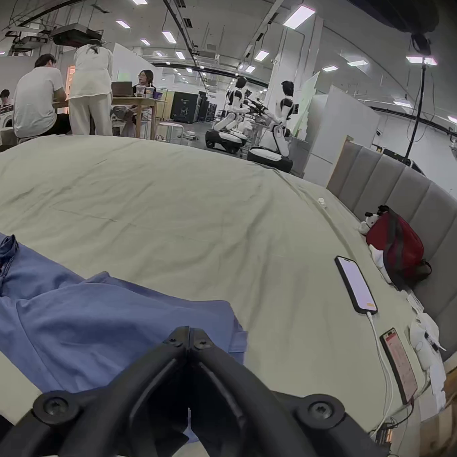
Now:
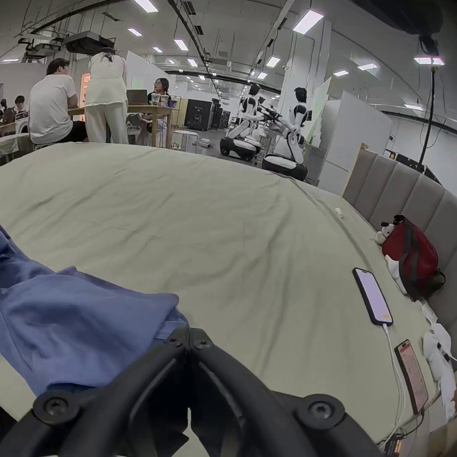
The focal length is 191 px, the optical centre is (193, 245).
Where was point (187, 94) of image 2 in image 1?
[174, 86]
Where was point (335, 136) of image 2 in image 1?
[321, 130]
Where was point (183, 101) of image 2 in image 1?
[170, 94]
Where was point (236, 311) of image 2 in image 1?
[211, 297]
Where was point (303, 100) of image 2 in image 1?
[290, 93]
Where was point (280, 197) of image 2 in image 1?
[262, 187]
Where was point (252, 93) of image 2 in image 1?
[239, 86]
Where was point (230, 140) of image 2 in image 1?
[215, 132]
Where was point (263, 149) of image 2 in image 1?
[249, 142]
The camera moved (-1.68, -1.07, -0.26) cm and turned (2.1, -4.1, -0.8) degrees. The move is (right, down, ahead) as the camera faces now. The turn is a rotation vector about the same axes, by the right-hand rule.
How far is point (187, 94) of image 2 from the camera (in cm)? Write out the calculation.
Match in image 1: (174, 86)
Lens distortion: too large to triangulate
Estimated depth ≈ 578.6 cm
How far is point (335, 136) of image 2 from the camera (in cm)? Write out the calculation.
Match in image 1: (321, 130)
Lens distortion: too large to triangulate
Estimated depth ≈ 202.3 cm
